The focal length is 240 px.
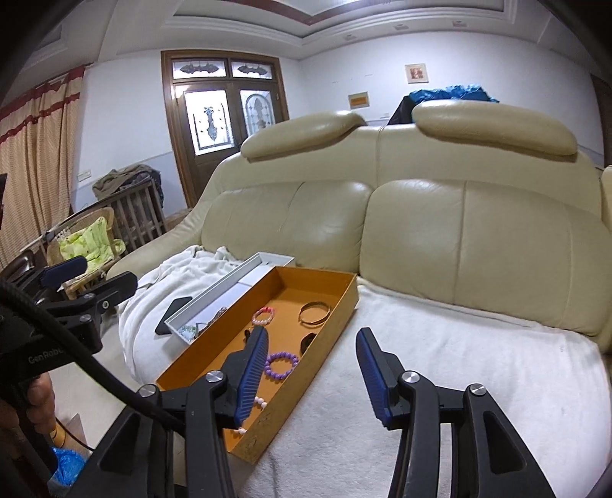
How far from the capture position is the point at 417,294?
0.45m

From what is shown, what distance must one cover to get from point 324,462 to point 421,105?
80.3cm

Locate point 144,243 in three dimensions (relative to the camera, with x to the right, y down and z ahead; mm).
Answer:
(-1495, -242, 1738)

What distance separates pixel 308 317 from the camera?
450mm

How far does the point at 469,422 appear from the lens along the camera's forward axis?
2.01 inches

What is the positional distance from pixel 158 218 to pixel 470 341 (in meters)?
2.34

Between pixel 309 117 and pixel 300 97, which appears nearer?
pixel 309 117

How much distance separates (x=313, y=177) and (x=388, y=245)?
37.9 centimetres

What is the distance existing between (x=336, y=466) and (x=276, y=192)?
75.6 centimetres

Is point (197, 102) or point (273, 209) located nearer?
point (273, 209)

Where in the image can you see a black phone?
(173, 309)

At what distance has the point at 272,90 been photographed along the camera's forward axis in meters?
3.23

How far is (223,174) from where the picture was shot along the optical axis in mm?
1064

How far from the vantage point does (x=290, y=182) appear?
779 millimetres

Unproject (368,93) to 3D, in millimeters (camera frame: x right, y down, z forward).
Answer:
(1009, -3035, 3124)

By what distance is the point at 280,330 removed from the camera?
0.43 m

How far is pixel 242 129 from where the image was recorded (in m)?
3.04

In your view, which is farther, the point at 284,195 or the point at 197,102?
the point at 197,102
